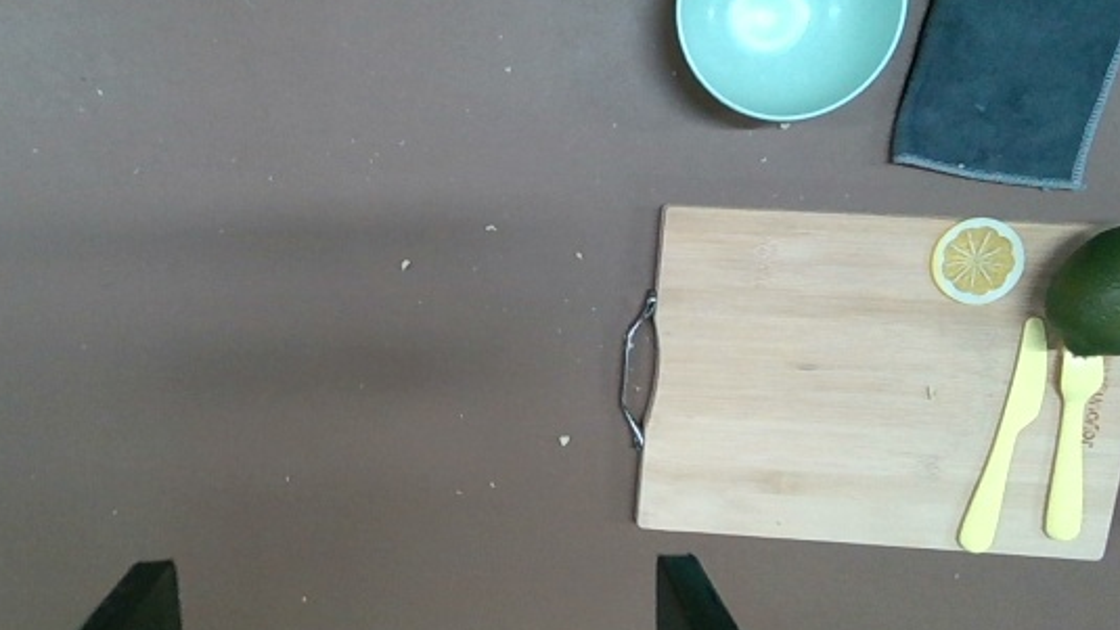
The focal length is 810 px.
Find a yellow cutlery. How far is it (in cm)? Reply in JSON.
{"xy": [1024, 398], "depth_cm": 54.3}
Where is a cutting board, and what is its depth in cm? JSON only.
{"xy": [830, 398], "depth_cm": 55.4}
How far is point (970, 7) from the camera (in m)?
0.506
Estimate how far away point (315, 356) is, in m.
0.589
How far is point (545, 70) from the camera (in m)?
0.538
